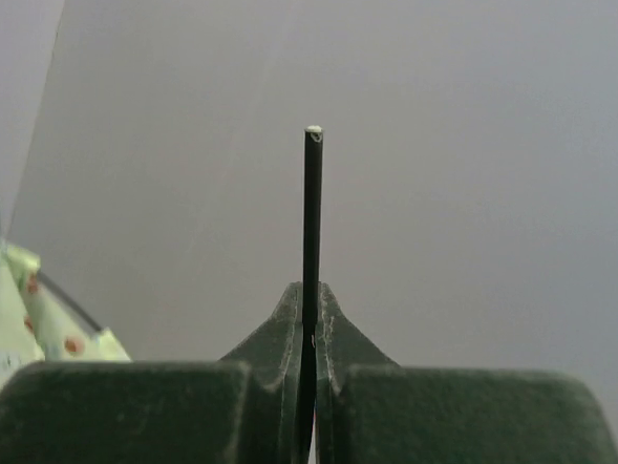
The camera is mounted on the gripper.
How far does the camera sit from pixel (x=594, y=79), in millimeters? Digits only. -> 509
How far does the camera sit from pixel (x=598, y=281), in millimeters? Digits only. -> 551
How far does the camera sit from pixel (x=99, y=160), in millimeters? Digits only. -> 757
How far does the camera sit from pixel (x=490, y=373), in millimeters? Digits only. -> 34
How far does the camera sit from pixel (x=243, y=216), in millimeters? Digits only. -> 694
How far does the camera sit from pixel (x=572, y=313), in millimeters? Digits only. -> 569
